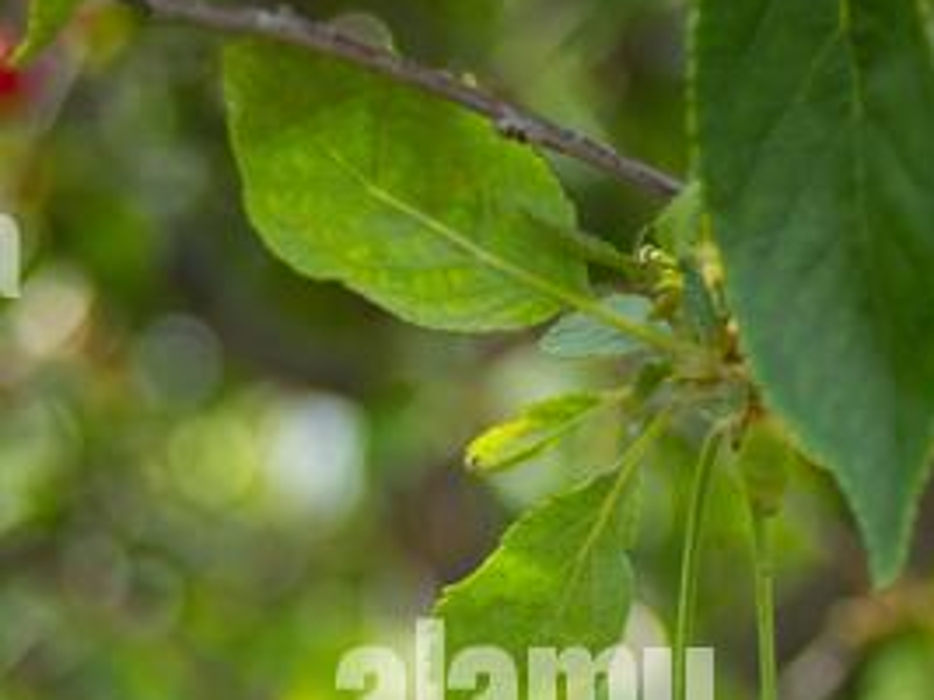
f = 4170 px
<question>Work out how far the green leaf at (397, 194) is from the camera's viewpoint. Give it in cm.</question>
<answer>44.9</answer>
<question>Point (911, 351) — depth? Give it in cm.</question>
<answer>40.1</answer>
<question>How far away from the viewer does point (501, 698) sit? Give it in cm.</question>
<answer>45.6</answer>
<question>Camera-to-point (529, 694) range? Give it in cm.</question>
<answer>45.5</answer>
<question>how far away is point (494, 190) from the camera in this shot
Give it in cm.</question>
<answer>44.8</answer>
